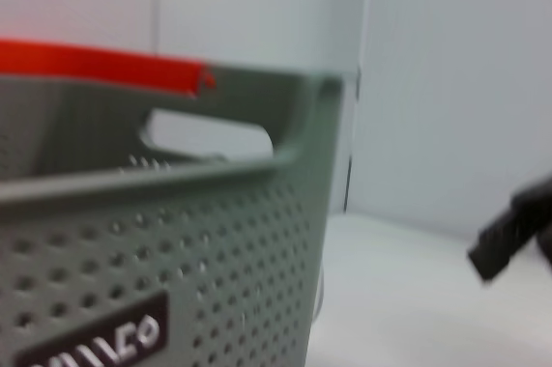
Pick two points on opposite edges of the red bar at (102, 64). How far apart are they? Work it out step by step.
True size ~ 2.3 cm
Endpoints: (100, 81), (104, 49)
Size in the image = sqrt((104 - 100)**2 + (81 - 49)**2) = 32 px
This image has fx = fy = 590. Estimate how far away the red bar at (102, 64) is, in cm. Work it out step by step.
Distance = focal length * true size / size in the image = 590 * 2.3 / 32 = 42.4 cm
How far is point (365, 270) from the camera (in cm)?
62.0
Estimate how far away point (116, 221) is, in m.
0.182
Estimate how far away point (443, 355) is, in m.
0.449
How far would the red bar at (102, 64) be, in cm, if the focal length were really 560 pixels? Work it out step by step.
Distance = focal length * true size / size in the image = 560 * 2.3 / 32 = 40.2 cm
